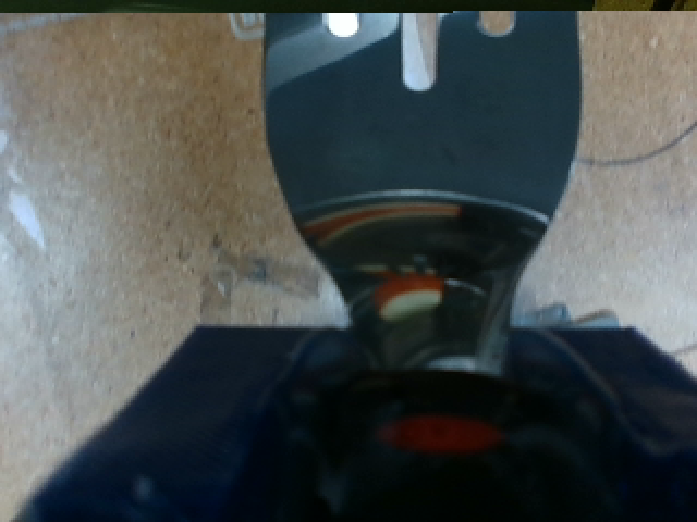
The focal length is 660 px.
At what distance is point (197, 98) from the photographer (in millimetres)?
243

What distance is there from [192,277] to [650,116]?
0.639 feet

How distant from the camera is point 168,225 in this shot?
0.807 feet

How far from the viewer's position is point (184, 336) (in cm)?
25.2

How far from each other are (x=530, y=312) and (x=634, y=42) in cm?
11.7

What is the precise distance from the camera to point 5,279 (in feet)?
0.78

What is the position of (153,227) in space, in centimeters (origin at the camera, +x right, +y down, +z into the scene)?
(-7.6, -1.2, 24.5)

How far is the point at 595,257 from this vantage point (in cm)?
27.7

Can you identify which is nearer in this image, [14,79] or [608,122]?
[14,79]

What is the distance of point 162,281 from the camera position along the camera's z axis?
0.25 m

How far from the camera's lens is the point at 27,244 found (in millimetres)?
238

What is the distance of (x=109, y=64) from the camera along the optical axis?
0.777ft

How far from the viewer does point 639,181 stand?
277 mm

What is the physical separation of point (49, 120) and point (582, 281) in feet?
0.70

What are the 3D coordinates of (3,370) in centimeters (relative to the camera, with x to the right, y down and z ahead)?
(-12.8, 4.0, 24.1)

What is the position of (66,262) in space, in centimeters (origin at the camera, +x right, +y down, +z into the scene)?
(-10.6, 0.1, 24.1)

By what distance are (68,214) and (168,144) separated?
4.3 cm

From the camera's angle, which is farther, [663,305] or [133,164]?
[663,305]

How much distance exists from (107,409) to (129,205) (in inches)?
3.02

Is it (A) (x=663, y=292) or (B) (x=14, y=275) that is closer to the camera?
(B) (x=14, y=275)

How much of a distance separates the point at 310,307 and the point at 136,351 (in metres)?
0.07
